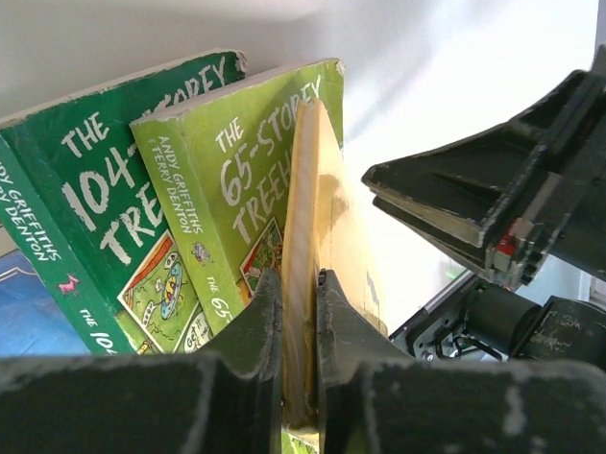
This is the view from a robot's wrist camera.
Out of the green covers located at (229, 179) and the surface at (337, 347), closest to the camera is the surface at (337, 347).
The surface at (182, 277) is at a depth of 18.1 centimeters.
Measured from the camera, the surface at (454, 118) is 35.4 centimeters away.
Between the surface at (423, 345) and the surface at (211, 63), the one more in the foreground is the surface at (211, 63).
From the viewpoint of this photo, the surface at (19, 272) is 15.2 centimeters away.
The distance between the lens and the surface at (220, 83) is 20.8 centimeters.
